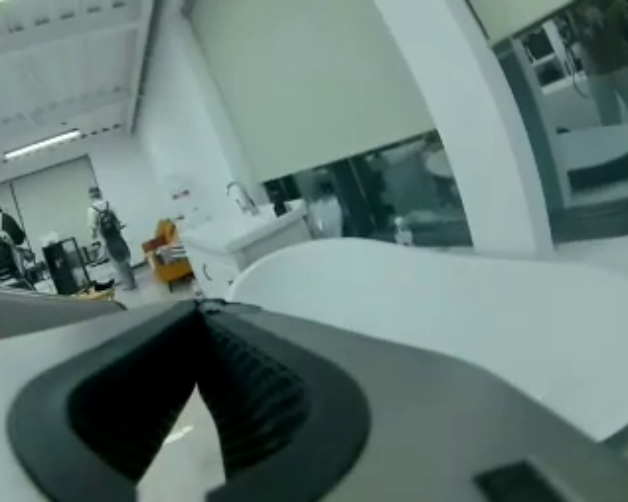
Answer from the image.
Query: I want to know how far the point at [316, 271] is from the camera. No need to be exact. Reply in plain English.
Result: The point at [316, 271] is at a depth of 141 cm.
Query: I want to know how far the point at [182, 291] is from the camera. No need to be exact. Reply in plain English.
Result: The point at [182, 291] is at a depth of 334 cm.
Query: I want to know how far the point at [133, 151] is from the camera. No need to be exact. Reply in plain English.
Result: The point at [133, 151] is at a depth of 420 cm.
